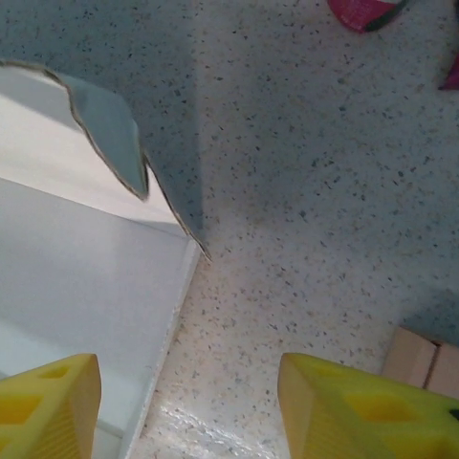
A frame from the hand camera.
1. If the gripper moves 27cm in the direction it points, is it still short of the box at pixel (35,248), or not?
No
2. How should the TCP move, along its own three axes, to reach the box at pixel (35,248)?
Left by 10.2cm, down by 4.9cm, forward by 15.5cm
